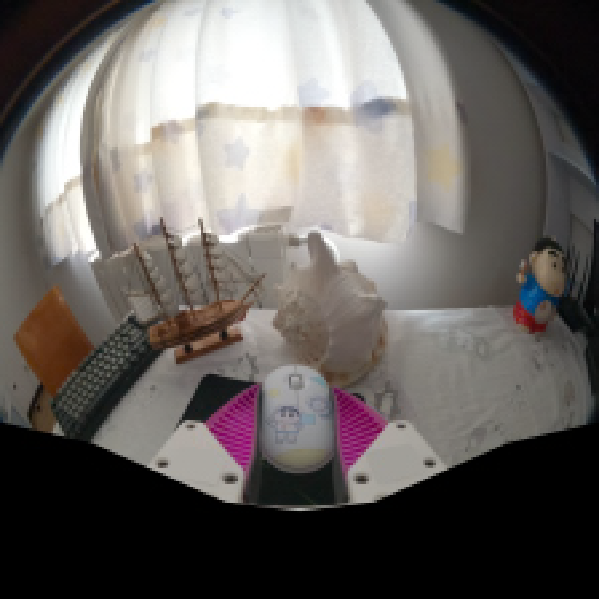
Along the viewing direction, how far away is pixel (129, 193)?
528 mm.
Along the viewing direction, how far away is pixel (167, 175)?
482 mm.
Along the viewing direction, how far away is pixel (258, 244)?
577 mm.
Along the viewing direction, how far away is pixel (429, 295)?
677 mm.
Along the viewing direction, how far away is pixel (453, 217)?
474 mm.
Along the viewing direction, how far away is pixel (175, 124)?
413 mm.
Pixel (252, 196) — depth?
566 mm.
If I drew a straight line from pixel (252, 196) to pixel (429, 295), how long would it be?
611 mm.
